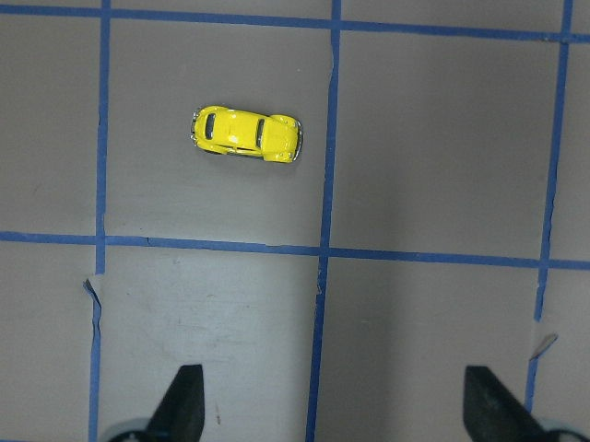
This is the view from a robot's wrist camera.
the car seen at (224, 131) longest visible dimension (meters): 0.115
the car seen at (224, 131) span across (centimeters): 4.4
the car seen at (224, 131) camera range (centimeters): 42.8
